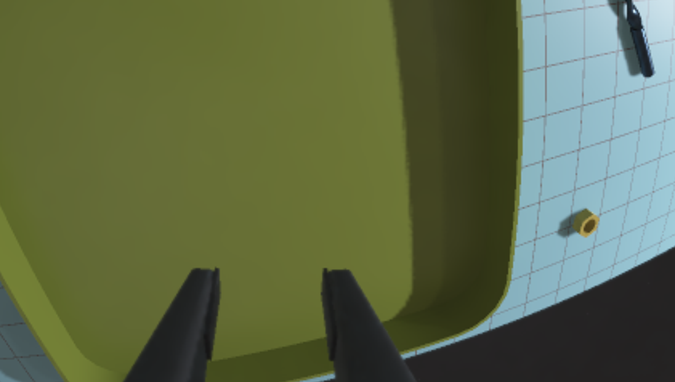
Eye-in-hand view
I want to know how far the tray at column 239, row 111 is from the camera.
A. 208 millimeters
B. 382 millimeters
A
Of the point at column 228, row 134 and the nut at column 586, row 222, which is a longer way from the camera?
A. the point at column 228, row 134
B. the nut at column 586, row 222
B
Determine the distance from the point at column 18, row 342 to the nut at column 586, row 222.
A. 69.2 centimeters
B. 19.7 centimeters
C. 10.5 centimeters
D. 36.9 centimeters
D
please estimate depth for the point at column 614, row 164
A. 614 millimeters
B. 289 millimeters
B
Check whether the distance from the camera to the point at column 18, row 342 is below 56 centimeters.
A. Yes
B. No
A
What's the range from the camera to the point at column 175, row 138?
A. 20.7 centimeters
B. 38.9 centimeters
A
